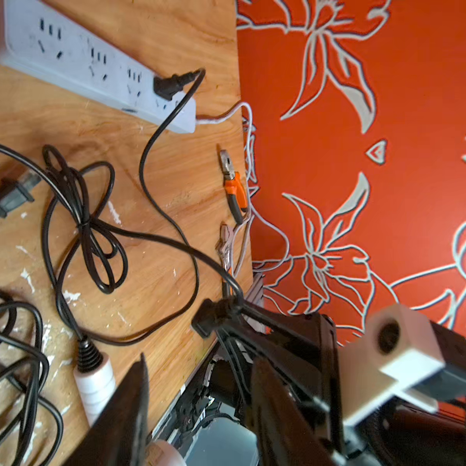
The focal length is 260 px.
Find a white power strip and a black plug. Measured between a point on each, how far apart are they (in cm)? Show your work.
White power strip: at (42, 44), depth ≈ 19.5 cm
Black plug: at (13, 195), depth ≈ 18.8 cm
Difference in the image plane ≈ 10.8 cm
Depth difference = 19.5 - 18.8 = 0.7 cm
Total distance = √(difference in the image plane² + depth difference²) = √(10.8² + 0.7²) = 10.8 cm
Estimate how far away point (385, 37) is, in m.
0.463
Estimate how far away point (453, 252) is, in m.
0.501
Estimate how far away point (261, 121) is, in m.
0.617
